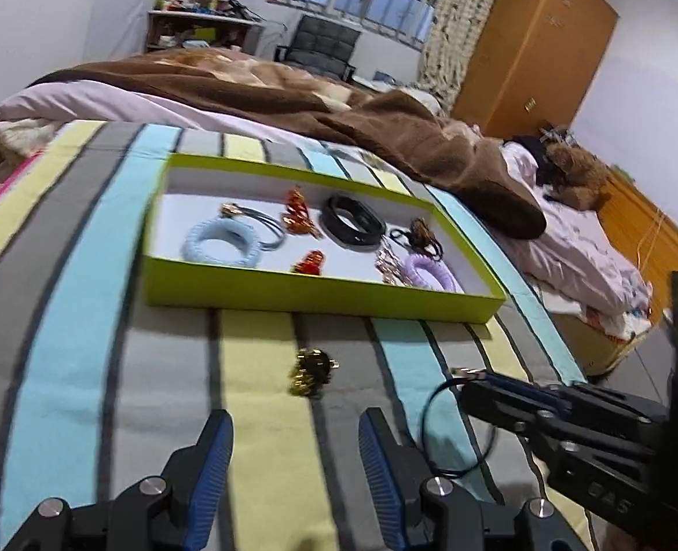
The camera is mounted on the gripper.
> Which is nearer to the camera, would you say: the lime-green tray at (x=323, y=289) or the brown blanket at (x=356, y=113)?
lime-green tray
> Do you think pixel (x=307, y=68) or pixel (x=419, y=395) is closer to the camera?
pixel (x=419, y=395)
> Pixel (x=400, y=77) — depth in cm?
242.9
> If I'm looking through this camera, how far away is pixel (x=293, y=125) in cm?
70.7
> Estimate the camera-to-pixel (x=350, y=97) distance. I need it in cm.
94.8
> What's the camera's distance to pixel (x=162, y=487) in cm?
6.4
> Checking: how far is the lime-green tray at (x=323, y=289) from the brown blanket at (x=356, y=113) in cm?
71.1
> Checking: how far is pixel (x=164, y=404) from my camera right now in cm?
14.1
